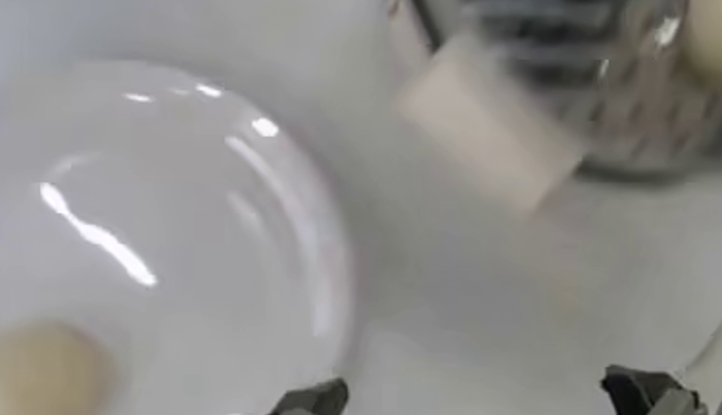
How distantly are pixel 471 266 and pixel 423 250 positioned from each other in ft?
0.134

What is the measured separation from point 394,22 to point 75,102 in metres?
0.231

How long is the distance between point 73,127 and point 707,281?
51.0cm

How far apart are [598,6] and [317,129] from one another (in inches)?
8.76

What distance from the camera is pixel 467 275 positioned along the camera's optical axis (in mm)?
496

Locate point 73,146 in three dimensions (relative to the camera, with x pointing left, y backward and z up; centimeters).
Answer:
(19.4, -46.3, 4.1)

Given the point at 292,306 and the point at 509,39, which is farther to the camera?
the point at 292,306

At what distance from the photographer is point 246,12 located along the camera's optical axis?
484 mm

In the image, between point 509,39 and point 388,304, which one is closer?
point 509,39

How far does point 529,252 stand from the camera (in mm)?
500

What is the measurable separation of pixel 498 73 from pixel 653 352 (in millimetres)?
338

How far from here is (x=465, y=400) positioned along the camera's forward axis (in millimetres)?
495

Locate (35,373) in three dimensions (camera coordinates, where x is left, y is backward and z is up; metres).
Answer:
(0.214, -0.445, -0.111)

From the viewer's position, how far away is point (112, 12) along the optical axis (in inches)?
18.71

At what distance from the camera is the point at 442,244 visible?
0.495 meters

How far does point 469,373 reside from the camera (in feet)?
1.624

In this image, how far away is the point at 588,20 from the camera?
0.350 m

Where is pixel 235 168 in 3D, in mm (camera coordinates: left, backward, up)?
(88, -471, 28)

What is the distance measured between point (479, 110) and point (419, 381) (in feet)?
0.874

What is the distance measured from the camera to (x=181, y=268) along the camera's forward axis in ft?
1.555
